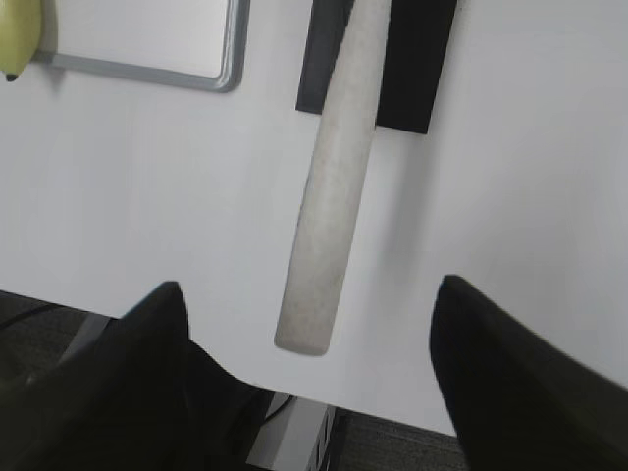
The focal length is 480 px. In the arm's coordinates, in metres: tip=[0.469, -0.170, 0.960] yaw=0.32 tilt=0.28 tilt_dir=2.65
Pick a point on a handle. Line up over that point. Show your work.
Handle: at (328, 225)
Going straight down, the gripper lands at: (327, 278)
Error right in the picture ≈ 0.000 m
Error up in the picture ≈ 0.017 m
Picture right, in the arm's axes = (cos(yaw), sin(yaw)) = (cos(0.32), sin(0.32)) = (0.949, 0.315)
Picture up, in the arm's axes = (-sin(yaw), cos(yaw)) = (-0.315, 0.949)
Move = error right × picture right + error up × picture up = 0.000 × (0.949, 0.315) + 0.017 × (-0.315, 0.949) = (-0.005, 0.016) m
Goal = tip + move = (0.469, -0.170) + (-0.005, 0.016) = (0.464, -0.154) m
Length of the move = √((-0.005)² + 0.016²) = 0.017 m
Lined up already (within 0.02 m)? 0.017 < 0.02, so yes
